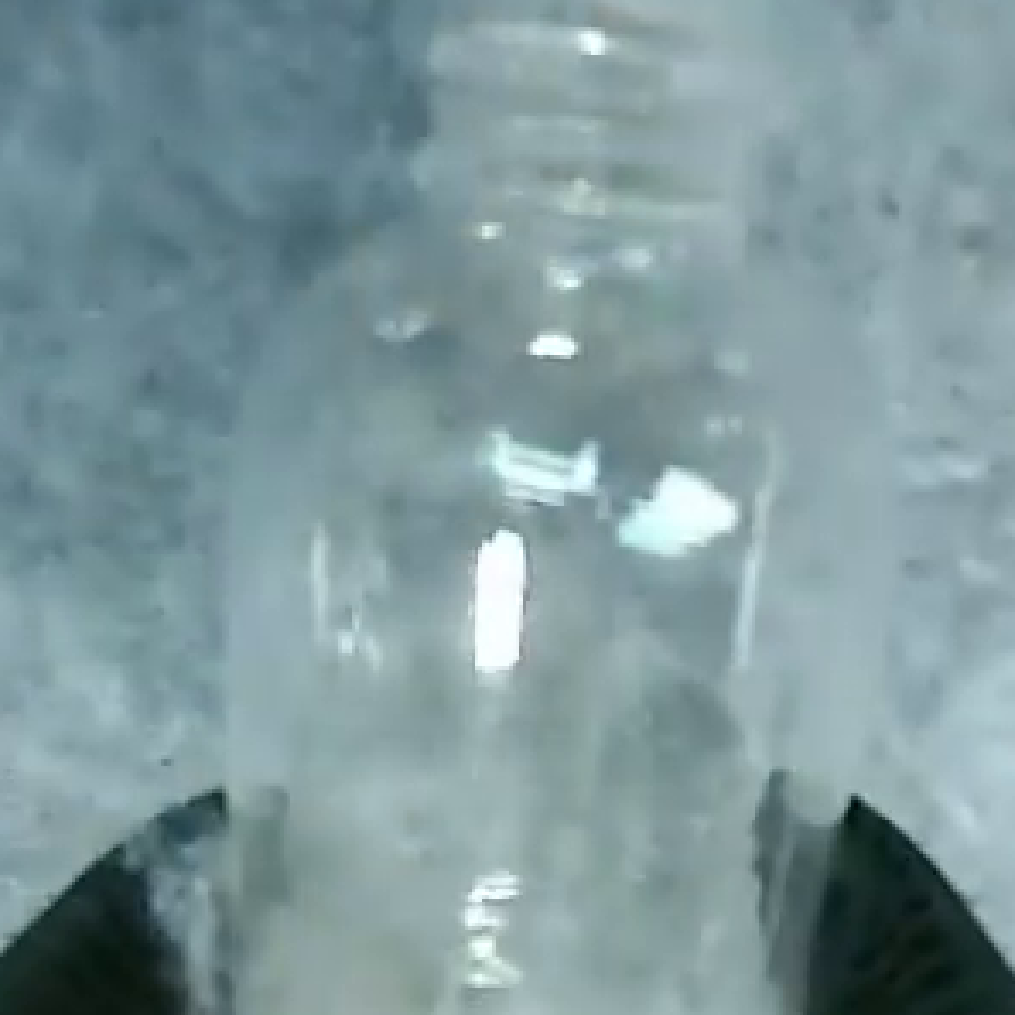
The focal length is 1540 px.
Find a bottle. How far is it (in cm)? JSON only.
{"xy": [565, 316], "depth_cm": 10.8}
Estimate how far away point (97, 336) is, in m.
0.12
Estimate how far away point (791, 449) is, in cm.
11.1
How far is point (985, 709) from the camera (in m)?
0.13
